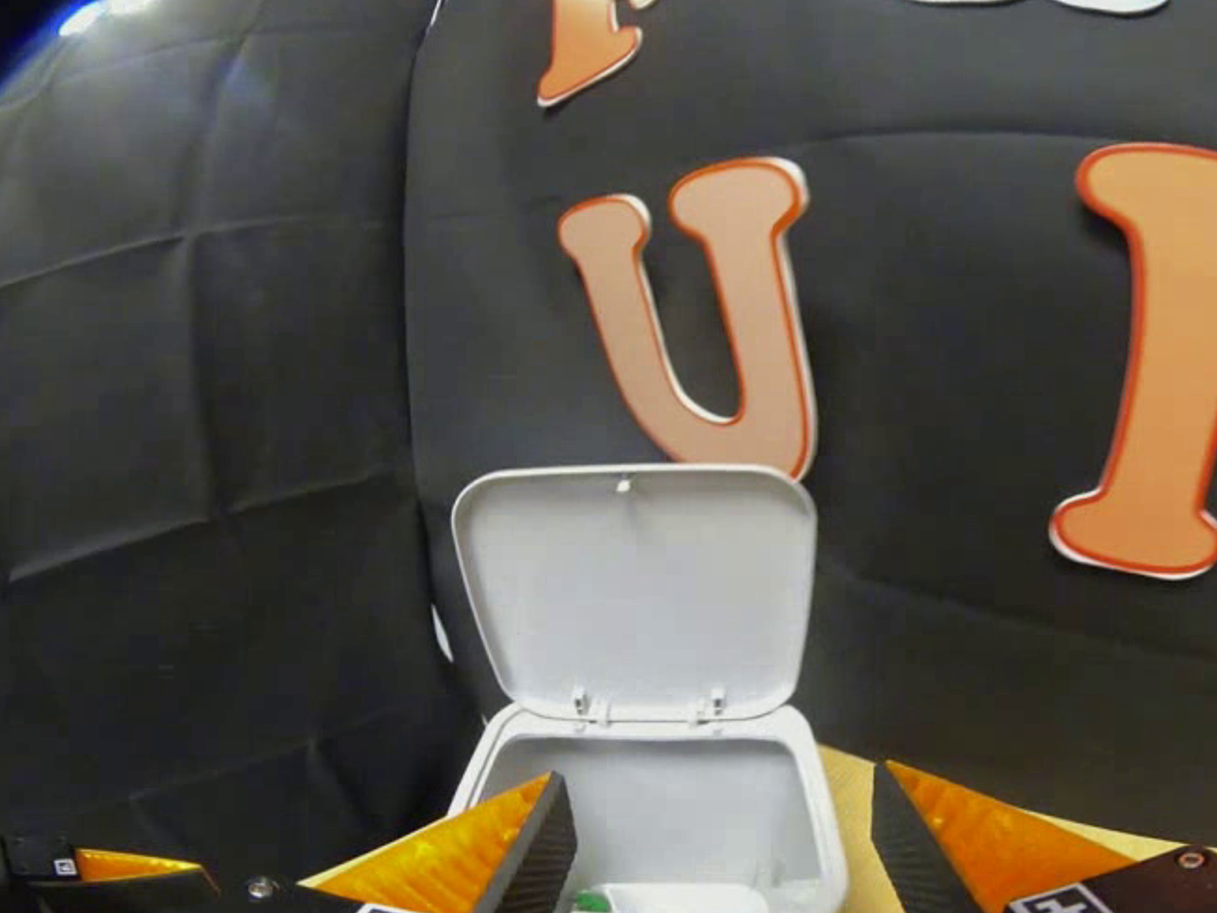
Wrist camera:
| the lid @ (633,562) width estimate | 8.5 in |
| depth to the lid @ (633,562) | 13.9 in |
